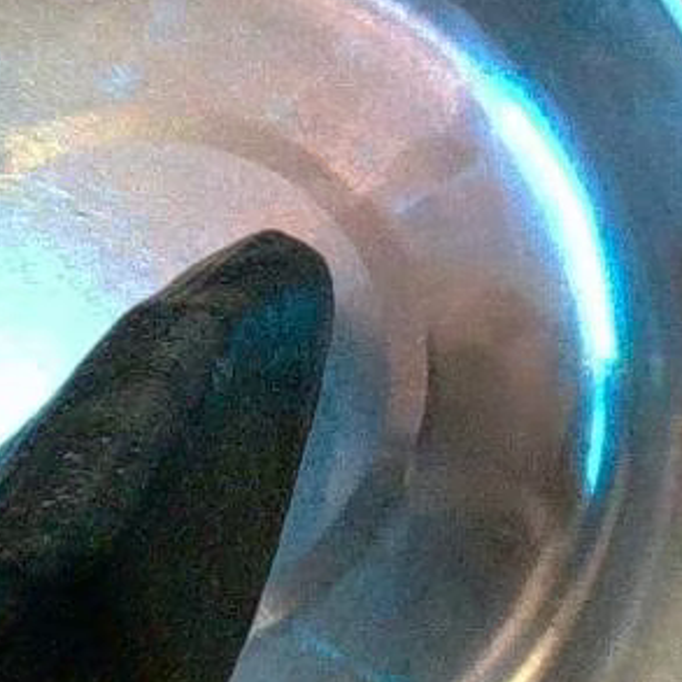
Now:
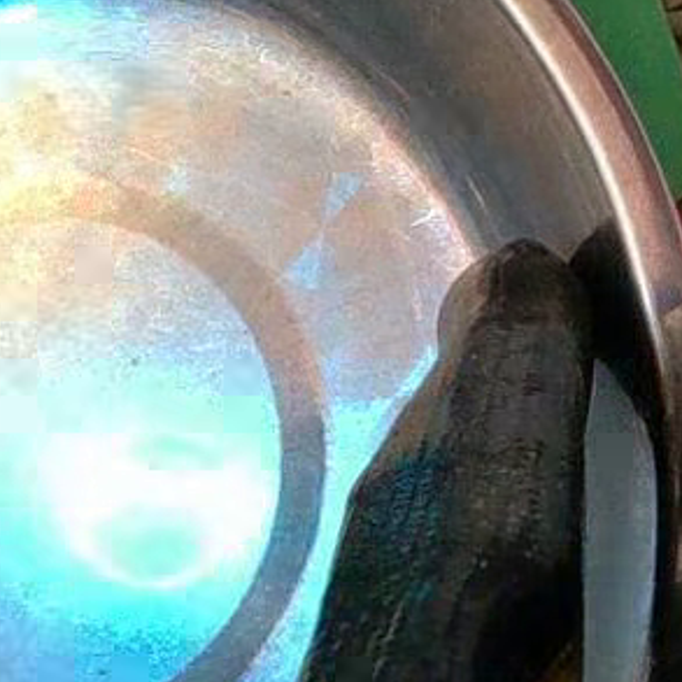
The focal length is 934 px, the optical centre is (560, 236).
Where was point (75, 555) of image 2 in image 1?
hidden
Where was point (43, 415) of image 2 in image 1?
hidden
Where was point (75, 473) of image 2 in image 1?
hidden
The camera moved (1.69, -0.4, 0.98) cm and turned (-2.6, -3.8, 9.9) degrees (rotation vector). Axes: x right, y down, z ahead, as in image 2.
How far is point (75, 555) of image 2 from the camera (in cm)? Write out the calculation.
Same point in image 1: hidden, so can't triangulate
Depth ≈ 12.2 cm
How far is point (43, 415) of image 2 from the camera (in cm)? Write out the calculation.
Same point in image 1: hidden, so can't triangulate
Depth ≈ 12.5 cm
